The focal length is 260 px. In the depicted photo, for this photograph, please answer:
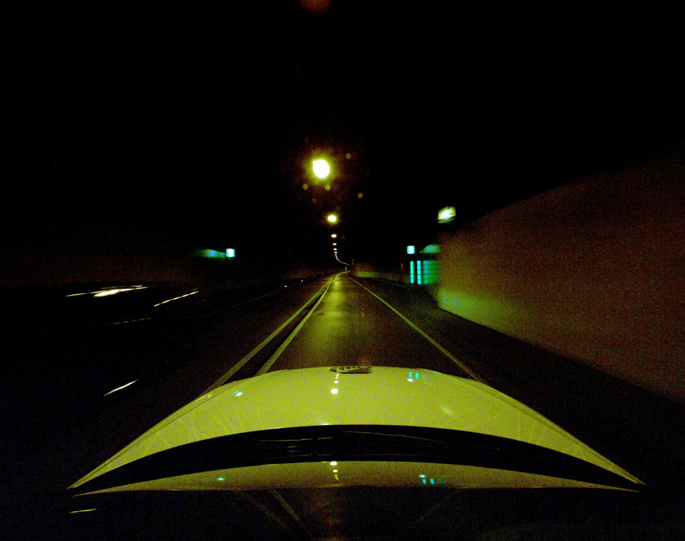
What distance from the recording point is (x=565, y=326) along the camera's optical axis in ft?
12.6

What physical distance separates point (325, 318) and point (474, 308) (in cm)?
420

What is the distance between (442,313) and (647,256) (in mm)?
5151

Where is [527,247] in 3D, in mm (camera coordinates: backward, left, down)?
(-4607, -3230, -377)

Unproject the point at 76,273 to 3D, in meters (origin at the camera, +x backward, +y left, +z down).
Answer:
(-6.04, 6.39, 0.09)

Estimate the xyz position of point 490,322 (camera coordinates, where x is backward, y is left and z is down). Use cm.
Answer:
(-587, -327, 121)

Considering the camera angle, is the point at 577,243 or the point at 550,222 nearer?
the point at 577,243

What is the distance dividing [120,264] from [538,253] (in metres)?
10.1

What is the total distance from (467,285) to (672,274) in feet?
14.3

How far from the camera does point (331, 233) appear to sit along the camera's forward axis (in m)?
24.7

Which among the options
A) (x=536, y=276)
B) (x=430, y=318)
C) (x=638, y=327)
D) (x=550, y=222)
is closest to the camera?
(x=638, y=327)

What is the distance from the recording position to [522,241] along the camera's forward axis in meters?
4.73

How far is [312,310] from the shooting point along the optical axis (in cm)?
969

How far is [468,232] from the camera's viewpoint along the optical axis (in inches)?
265

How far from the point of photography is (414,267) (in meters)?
20.8

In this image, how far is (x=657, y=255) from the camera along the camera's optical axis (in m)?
2.70

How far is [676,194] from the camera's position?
2.52 metres

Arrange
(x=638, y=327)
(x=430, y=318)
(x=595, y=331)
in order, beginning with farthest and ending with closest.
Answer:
(x=430, y=318) → (x=595, y=331) → (x=638, y=327)

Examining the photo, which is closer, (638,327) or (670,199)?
(670,199)

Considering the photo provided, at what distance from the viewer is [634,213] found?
2.88m

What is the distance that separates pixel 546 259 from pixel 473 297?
2.60m

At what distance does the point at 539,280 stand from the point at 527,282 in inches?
11.2

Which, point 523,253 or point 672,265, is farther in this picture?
point 523,253
